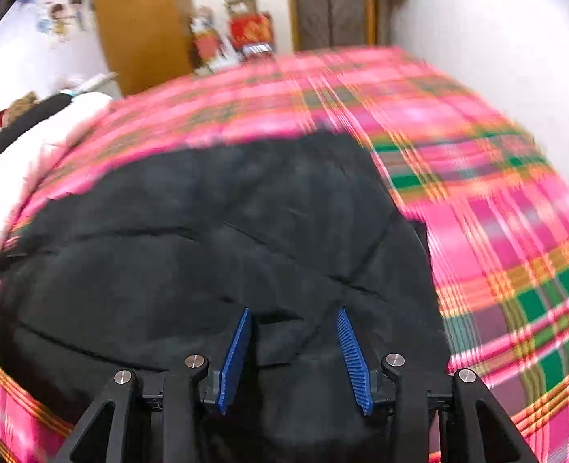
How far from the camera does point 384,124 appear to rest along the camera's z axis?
14.20 inches

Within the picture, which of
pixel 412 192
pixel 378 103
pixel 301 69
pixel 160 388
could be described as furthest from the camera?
pixel 301 69

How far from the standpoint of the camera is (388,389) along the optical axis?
59mm

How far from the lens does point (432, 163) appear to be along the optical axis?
0.934 ft

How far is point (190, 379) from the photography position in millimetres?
61

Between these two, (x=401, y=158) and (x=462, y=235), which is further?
(x=401, y=158)

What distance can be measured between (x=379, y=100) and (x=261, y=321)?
0.476 m

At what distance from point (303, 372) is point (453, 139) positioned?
0.388 meters

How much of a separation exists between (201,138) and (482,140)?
48.6 cm

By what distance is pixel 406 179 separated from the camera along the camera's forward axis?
0.275 m

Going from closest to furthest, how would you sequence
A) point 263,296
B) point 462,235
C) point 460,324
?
point 263,296
point 460,324
point 462,235

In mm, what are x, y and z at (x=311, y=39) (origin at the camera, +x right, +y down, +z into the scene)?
(277, -2173, 2190)

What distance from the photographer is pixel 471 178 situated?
9.99 inches

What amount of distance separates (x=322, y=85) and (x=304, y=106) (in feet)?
0.483

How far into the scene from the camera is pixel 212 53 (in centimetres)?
185.3

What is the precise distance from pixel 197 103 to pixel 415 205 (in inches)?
24.01

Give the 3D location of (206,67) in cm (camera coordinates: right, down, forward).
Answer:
(-74.0, -155.2, 189.4)

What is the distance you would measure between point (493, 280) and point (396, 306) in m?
0.144

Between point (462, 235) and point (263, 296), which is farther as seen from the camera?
point (462, 235)

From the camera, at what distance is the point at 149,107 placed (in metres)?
0.705

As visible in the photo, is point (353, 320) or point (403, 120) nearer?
point (353, 320)

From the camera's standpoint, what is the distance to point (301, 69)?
66.2 centimetres

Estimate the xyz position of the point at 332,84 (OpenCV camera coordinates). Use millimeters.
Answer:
(112, -363, 526)
